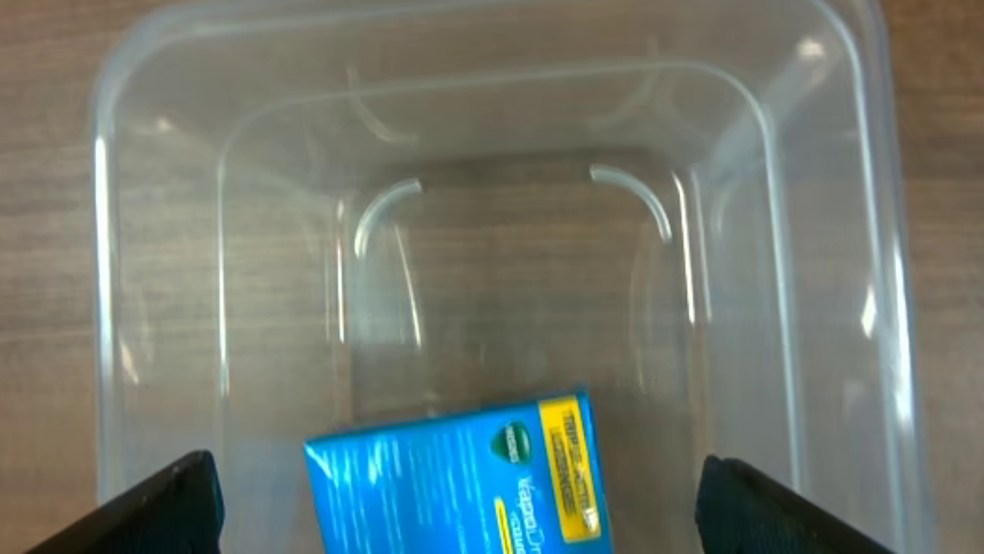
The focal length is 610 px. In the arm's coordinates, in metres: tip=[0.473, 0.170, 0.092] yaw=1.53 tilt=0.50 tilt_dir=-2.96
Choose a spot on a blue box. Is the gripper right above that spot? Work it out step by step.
Blue box: pixel (462, 496)
Spot straight below the gripper: (514, 383)
Offset right in the image ≈ -0.011 m
Offset up in the image ≈ -0.024 m
Image right, in the arm's axes = (cos(yaw), sin(yaw)) = (cos(1.53), sin(1.53)) = (0.041, 0.999)
Image up, in the arm's axes = (-sin(yaw), cos(yaw)) = (-0.999, 0.041)
Move = offset right * image right + offset up * image up = -0.011 * (0.041, 0.999) + (-0.024) * (-0.999, 0.041) = (0.024, -0.012) m
Goal = tip + move = (0.473, 0.170) + (0.024, -0.012) = (0.497, 0.158) m
Distance to move = sqrt(0.024^2 + (-0.012)^2) = 0.027 m
Lined up (within 0.02 m)? 0.027 >= 0.02, so no
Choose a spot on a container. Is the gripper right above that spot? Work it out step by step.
Container: pixel (500, 177)
Spot straight below the gripper: (514, 383)
Offset right in the image ≈ -0.005 m
Offset up in the image ≈ 0.068 m
Image right, in the arm's axes = (cos(yaw), sin(yaw)) = (cos(1.53), sin(1.53)) = (0.041, 0.999)
Image up, in the arm's axes = (-sin(yaw), cos(yaw)) = (-0.999, 0.041)
Move = offset right * image right + offset up * image up = -0.005 * (0.041, 0.999) + 0.068 * (-0.999, 0.041) = (-0.068, -0.002) m
Goal = tip + move = (0.473, 0.170) + (-0.068, -0.002) = (0.405, 0.168) m
Distance to move = sqrt((-0.068)^2 + (-0.002)^2) = 0.068 m
Lined up (within 0.02 m)? 0.068 >= 0.02, so no
